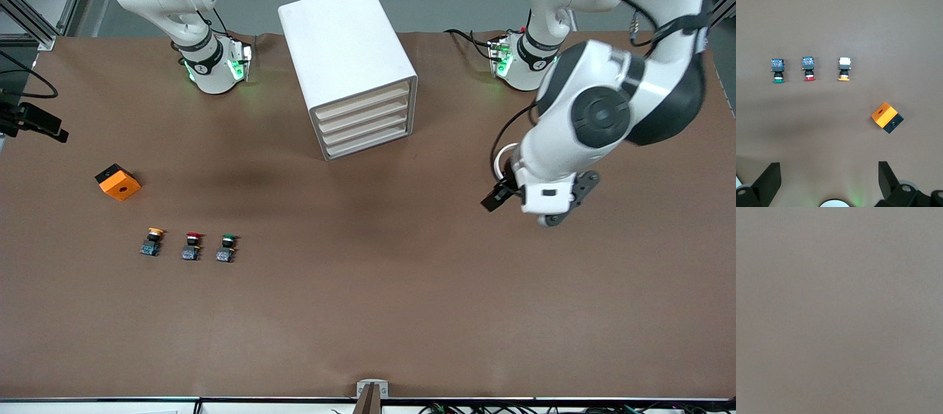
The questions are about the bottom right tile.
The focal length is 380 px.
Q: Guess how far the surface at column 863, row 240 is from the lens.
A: It's roughly 0.442 meters from the lens.
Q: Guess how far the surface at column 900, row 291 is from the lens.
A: It's roughly 0.452 meters from the lens.
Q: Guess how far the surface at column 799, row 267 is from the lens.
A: It's roughly 0.459 meters from the lens.
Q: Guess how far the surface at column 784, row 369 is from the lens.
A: It's roughly 0.496 meters from the lens.
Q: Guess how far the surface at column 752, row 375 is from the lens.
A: It's roughly 0.504 meters from the lens.
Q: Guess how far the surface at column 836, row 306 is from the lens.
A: It's roughly 0.466 meters from the lens.
